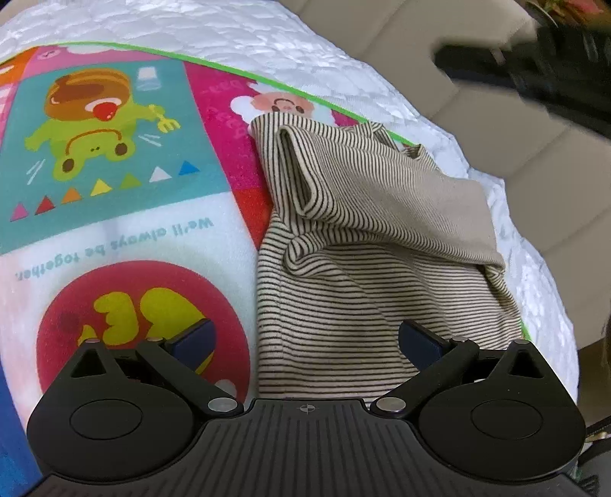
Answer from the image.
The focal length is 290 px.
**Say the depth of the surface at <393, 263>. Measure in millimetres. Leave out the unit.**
211

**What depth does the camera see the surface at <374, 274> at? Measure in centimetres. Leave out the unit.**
20

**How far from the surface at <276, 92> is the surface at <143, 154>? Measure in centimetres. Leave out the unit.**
17

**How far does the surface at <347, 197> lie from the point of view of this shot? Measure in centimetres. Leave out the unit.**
20

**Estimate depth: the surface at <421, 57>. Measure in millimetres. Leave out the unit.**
401

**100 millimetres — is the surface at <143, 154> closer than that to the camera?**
No.

